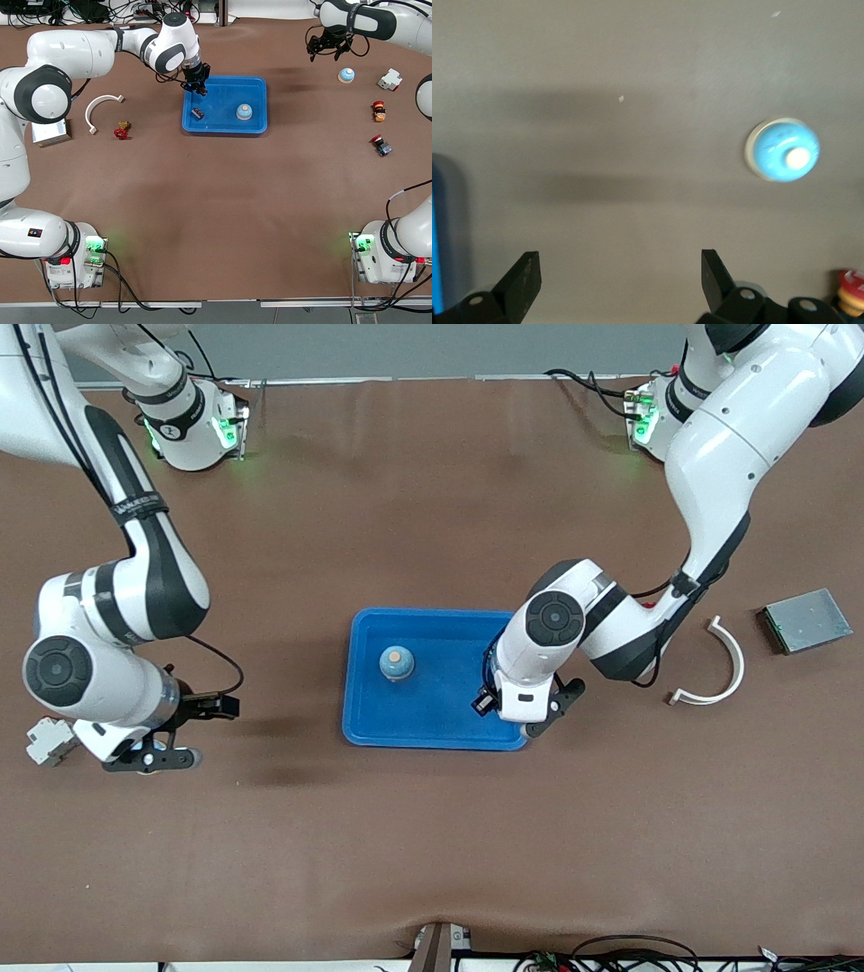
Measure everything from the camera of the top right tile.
The side of the gripper that the blue bell at (782, 150) is on is the right.
The approach depth from the fingertips to the blue bell at (782, 150) is about 9.3 cm.
To point straight at the blue bell at (782, 150), the robot's hand shifts in its camera picture up.
